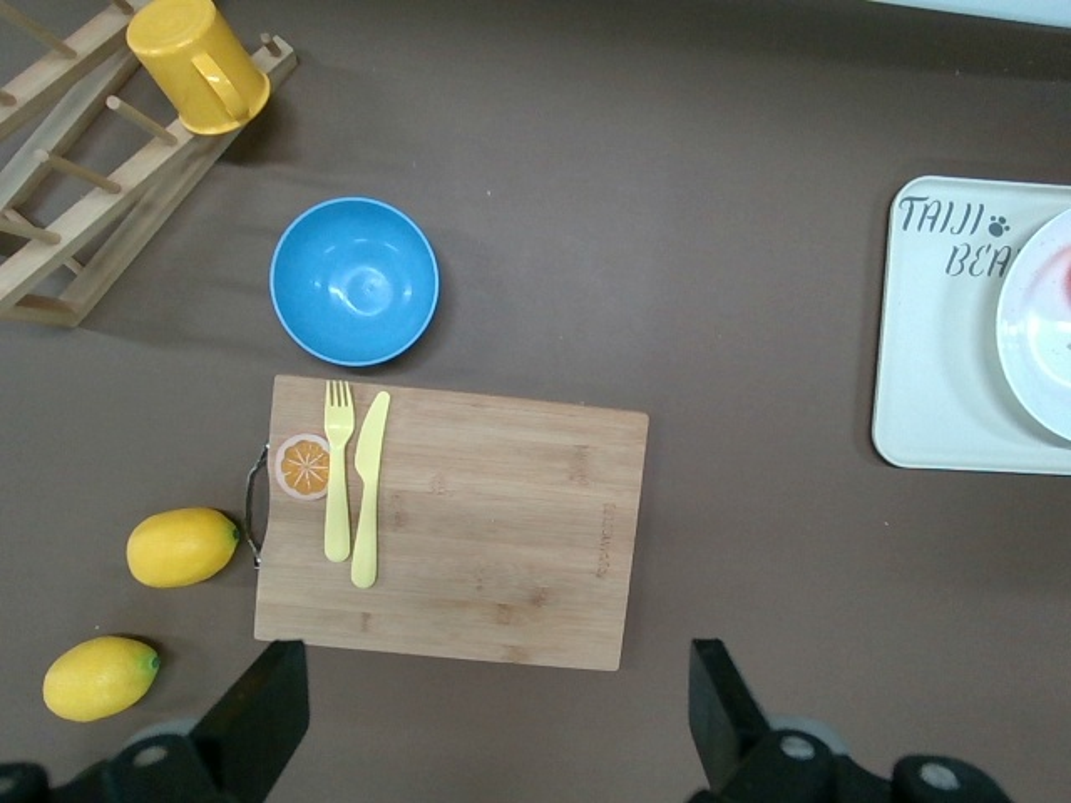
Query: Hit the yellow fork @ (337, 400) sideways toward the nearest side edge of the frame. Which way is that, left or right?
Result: Left
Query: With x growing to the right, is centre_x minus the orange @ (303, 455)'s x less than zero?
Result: No
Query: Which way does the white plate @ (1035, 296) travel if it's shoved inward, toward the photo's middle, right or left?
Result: Left
